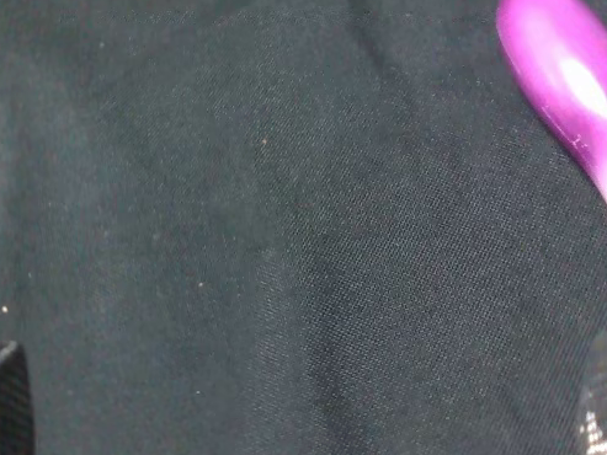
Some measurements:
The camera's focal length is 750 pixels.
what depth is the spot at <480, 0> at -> Around 435 millimetres.
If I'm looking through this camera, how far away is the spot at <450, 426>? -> Around 356 millimetres.
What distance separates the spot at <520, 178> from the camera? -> Around 394 millimetres.
